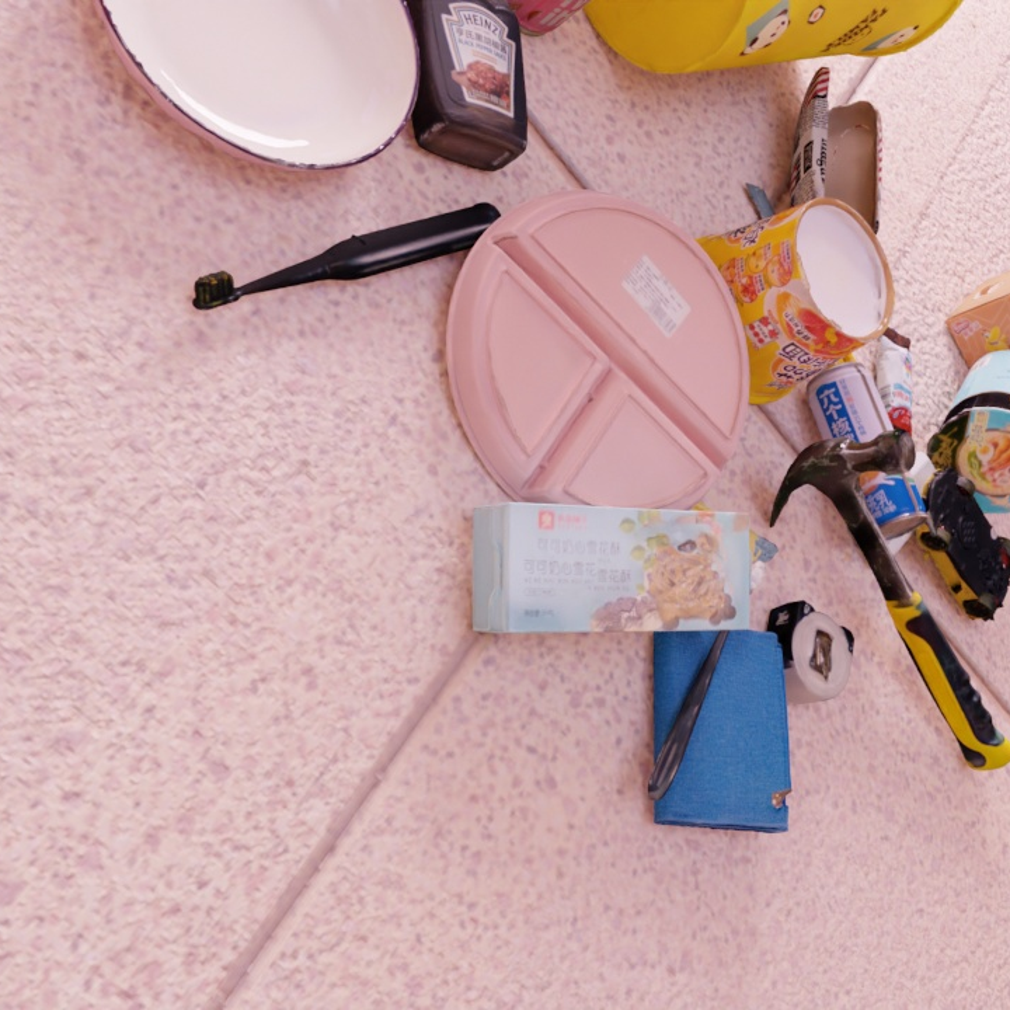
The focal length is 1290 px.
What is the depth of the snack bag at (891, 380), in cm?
108.3
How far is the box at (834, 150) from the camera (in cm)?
105.1
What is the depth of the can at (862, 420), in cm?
99.0
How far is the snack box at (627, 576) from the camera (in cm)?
77.8
